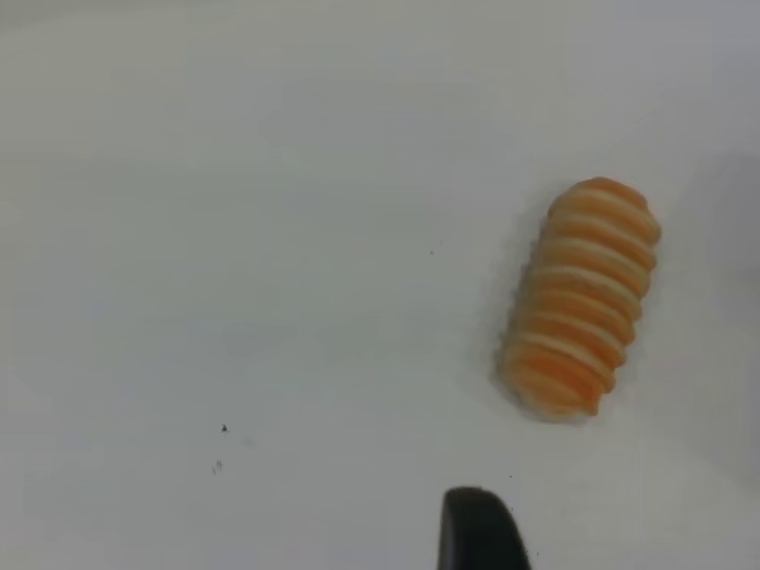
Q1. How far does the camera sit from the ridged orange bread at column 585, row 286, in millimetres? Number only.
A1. 484

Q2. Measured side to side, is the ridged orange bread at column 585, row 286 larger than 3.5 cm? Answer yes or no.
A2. Yes.

